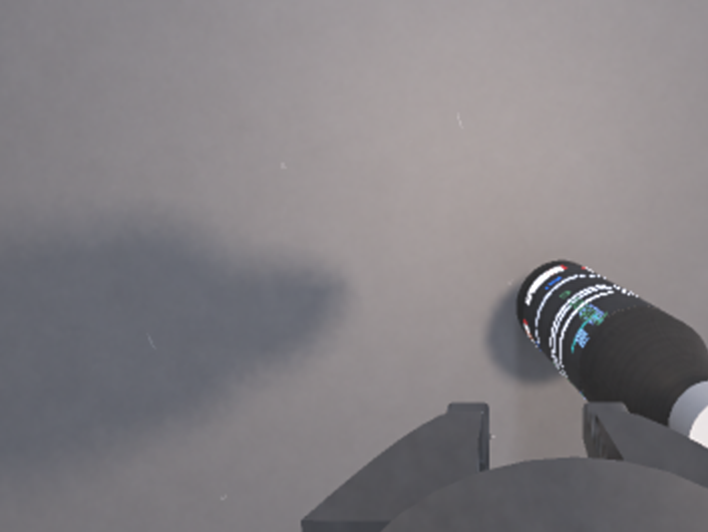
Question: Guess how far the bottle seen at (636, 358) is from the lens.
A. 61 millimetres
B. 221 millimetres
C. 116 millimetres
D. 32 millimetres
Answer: B

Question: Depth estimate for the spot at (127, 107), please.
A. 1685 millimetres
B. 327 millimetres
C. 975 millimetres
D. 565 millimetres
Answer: B

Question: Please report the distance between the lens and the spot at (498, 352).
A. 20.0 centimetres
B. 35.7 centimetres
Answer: B

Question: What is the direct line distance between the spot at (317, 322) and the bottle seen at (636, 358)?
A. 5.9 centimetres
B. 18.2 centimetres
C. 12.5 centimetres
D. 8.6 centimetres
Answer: B

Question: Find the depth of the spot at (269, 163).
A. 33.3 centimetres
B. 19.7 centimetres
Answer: A

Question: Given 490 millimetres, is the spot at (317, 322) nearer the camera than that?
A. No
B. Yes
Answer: B

